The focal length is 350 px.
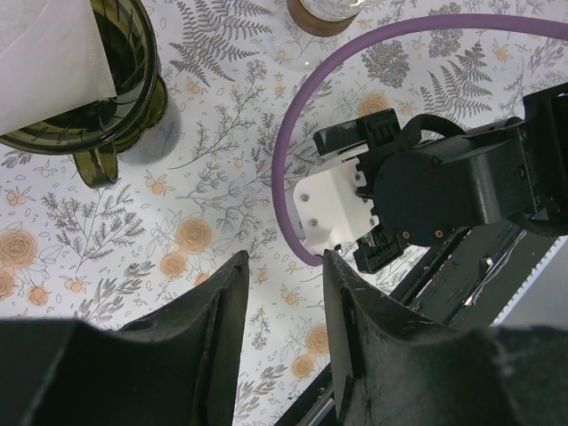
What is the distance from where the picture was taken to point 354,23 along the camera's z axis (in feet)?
1.352

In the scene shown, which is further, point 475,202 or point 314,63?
point 314,63

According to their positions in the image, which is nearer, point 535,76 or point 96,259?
point 96,259

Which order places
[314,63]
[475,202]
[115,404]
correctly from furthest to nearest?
[314,63], [475,202], [115,404]

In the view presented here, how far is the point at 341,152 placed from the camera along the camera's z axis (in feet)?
0.995

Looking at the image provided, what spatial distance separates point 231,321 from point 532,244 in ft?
1.689

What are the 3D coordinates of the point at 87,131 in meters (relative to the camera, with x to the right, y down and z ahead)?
(-0.110, -0.046, 0.196)

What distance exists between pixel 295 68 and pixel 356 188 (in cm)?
21.2

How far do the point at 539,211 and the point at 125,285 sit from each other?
0.385 metres

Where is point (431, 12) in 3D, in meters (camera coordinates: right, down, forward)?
(0.183, -0.249, 0.428)

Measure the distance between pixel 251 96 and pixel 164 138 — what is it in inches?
4.25

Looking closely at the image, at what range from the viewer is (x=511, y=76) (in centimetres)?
45.3

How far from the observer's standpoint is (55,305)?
1.237 ft

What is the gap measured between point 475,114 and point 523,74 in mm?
89

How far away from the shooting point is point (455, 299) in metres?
0.458

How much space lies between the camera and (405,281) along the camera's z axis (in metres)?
0.449

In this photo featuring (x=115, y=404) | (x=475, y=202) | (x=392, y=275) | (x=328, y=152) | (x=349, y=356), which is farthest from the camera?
(x=392, y=275)

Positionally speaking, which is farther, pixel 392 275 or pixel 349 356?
pixel 392 275

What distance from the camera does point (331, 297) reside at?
116 mm

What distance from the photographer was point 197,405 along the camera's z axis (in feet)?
0.222

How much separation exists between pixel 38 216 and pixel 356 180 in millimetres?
332

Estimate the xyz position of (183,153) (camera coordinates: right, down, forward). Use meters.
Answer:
(-0.111, -0.066, 0.389)

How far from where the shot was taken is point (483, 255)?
1.513 ft
